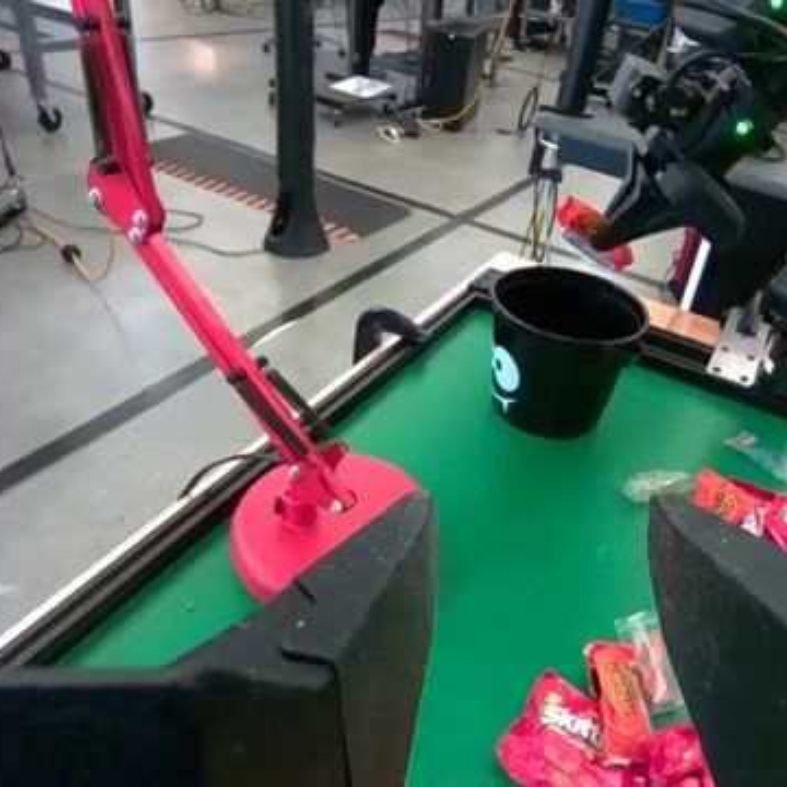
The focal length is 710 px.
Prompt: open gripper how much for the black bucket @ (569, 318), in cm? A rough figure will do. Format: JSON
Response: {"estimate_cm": 12}

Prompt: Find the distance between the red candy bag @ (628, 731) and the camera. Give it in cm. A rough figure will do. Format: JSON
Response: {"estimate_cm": 41}

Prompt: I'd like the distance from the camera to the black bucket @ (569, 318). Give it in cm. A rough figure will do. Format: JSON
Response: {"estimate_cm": 72}

